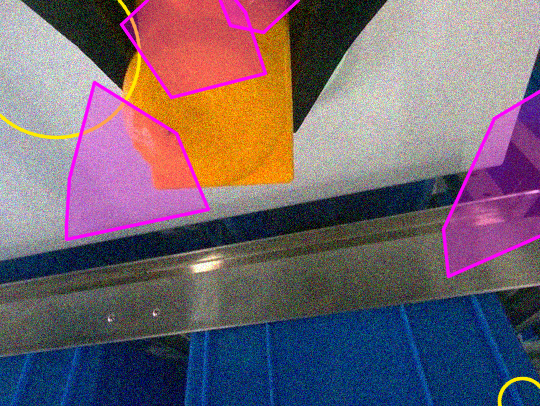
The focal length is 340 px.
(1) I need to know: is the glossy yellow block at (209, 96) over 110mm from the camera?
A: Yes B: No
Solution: B
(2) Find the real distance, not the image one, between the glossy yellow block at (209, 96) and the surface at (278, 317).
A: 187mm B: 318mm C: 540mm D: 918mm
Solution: B
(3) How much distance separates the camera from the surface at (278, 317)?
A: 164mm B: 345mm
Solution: B
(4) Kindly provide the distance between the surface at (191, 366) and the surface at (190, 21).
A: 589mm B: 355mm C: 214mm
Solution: B
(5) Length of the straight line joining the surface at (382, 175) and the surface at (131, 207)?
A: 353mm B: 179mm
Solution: A
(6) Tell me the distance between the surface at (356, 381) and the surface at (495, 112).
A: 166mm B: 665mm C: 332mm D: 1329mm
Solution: C
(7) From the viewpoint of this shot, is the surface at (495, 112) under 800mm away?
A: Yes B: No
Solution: A
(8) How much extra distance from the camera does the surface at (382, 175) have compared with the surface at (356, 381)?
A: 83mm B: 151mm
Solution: B
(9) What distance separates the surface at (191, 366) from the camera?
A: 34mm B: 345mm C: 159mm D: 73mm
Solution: B
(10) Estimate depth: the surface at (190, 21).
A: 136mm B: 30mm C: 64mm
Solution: C
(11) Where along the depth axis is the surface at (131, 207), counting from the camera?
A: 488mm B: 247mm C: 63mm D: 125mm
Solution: A
